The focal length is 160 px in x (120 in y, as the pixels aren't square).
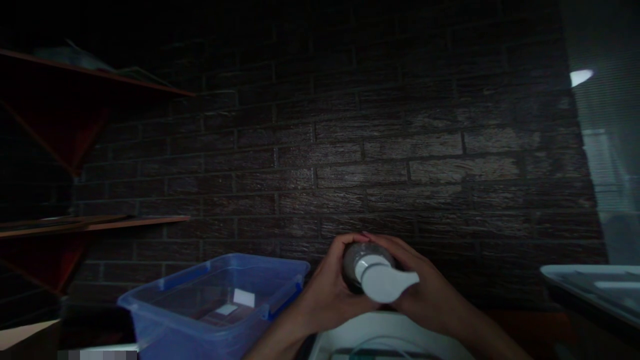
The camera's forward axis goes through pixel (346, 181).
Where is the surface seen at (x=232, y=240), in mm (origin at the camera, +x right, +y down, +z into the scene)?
(-420, 290, 582)

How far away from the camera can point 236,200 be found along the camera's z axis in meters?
0.589

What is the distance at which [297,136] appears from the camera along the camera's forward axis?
0.570 metres

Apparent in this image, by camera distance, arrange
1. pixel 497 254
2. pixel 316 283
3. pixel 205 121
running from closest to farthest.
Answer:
pixel 316 283
pixel 497 254
pixel 205 121

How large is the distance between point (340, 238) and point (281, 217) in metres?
0.406

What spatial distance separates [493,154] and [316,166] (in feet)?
1.811

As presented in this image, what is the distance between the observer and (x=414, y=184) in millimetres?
502

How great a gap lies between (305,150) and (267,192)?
0.799 ft

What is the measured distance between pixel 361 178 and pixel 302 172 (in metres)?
0.210

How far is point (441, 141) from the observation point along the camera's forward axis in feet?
1.624

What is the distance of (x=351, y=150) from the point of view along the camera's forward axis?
0.535m

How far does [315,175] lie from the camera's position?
551 millimetres

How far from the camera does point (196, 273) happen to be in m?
0.461

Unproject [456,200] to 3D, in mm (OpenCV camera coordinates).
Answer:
(333, 76, 482)

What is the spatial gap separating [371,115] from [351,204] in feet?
1.317

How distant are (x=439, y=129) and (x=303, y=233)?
0.635 meters

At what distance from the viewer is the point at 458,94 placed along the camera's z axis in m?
0.493

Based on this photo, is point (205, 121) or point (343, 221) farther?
point (205, 121)

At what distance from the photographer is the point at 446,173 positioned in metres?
0.487

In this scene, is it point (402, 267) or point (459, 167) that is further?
point (459, 167)

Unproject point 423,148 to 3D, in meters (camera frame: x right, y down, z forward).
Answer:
(0.242, -0.139, 0.501)

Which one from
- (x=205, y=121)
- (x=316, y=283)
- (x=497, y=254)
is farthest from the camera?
(x=205, y=121)

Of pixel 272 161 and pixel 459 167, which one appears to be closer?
pixel 459 167
